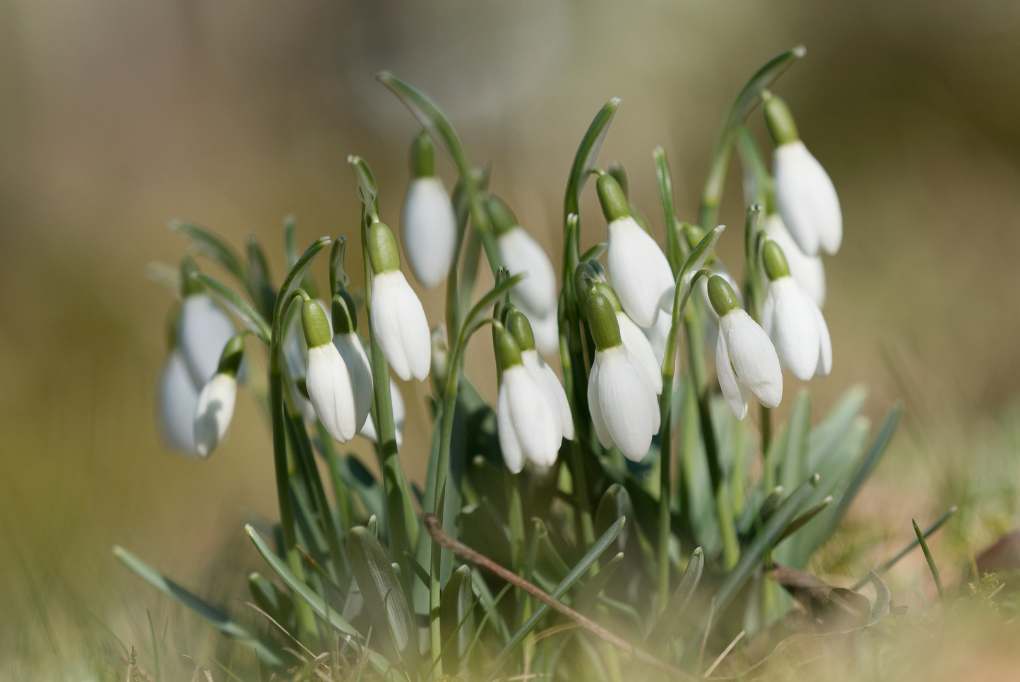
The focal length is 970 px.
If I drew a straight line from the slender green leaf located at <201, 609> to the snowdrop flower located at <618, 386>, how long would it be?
9.1 cm
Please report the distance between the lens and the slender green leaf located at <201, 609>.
18.1 cm
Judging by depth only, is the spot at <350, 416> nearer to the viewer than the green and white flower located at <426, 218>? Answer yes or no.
yes
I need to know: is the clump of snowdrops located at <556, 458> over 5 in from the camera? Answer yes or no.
yes
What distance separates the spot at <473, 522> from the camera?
18.6 cm
